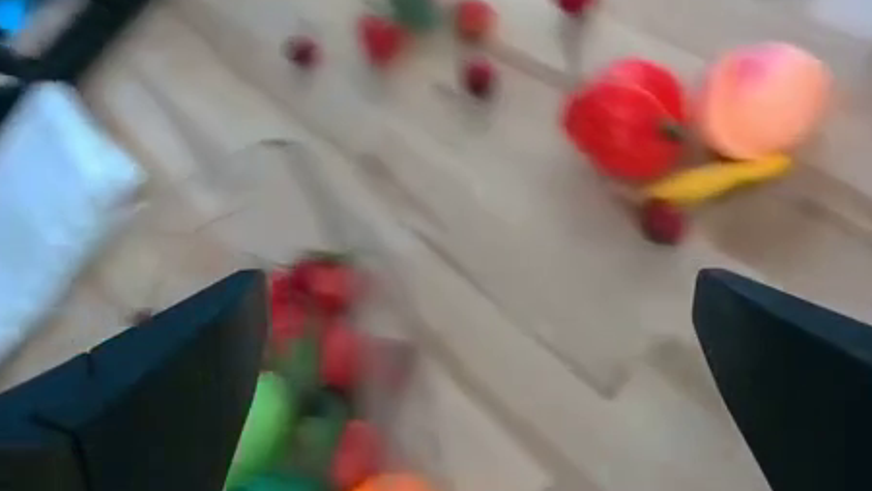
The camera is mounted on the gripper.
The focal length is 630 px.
Prompt: From the wrist cam's point of view, where is the lime-green ball located at [269, 420] relative to the gripper's aim, horizontally and vertically? (Unit: mm) Roughly is fine.
Response: 98 mm left, 169 mm down

Prompt: Give the straight-line distance between the red berry located at [664, 221] and the tool tip. (Unit: mm) Roughly is fine.
Response: 215 mm

Prompt: What is the depth gap between the gripper fingertips and the lime-green ball located at [269, 420], along the approach direction only? (Unit: mm) Roughly is fine.
Response: 162 mm

